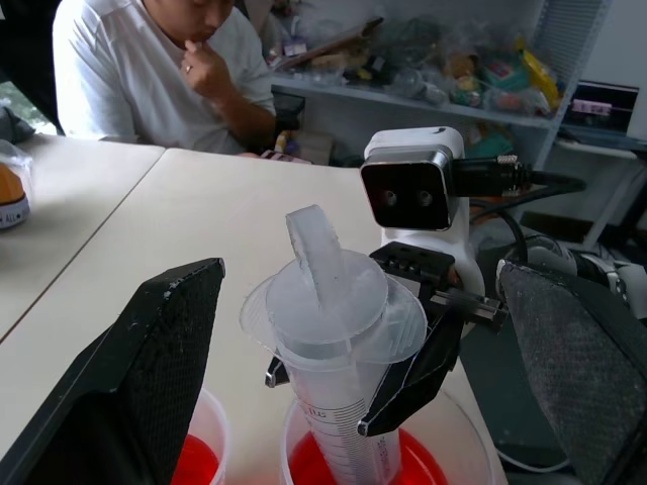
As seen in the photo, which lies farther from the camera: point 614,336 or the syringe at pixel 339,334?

The syringe at pixel 339,334, it's more distant.

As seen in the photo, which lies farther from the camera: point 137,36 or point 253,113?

Point 253,113, it's more distant.

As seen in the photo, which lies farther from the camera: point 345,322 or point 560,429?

Point 345,322, it's more distant.

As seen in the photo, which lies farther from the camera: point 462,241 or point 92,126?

Point 92,126, it's more distant.

